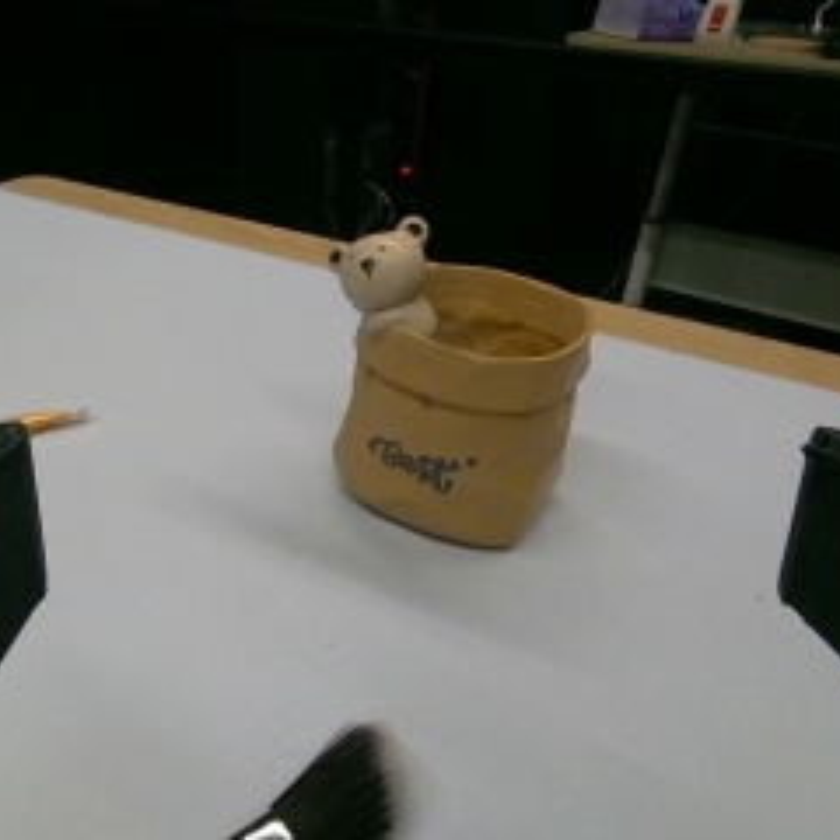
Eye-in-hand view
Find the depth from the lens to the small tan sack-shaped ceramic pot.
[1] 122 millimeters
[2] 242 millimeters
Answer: [2] 242 millimeters
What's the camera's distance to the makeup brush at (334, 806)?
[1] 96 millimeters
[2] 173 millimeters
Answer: [2] 173 millimeters
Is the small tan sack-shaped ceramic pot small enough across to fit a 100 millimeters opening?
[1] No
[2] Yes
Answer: [2] Yes
